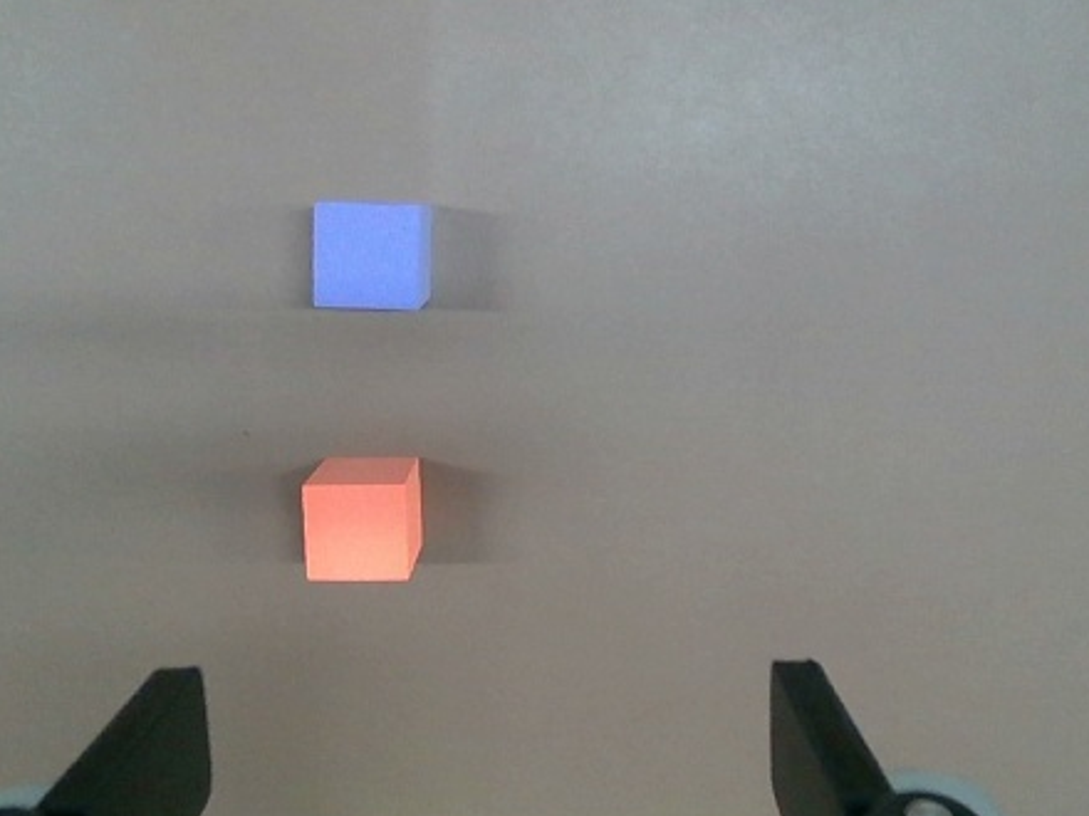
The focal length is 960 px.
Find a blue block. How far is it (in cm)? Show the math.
Position in the image: (374, 248)
Edge pixels: (315, 257), (429, 257)
Size in pixels = 429 - 315 = 114 px
Actual size ≈ 6.4 cm
Depth = focal length · actual size / size in pixels = 960 · 6.4 / 114 = 53.9 cm
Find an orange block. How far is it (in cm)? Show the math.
Position in the image: (362, 500)
Edge pixels: (362, 458), (362, 579)
Size in pixels = 579 - 458 = 121 px
Actual size ≈ 7.5 cm
Depth = focal length · actual size / size in pixels = 960 · 7.5 / 121 = 59.5 cm
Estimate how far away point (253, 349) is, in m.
0.616
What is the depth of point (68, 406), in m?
0.624
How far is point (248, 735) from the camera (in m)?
0.661
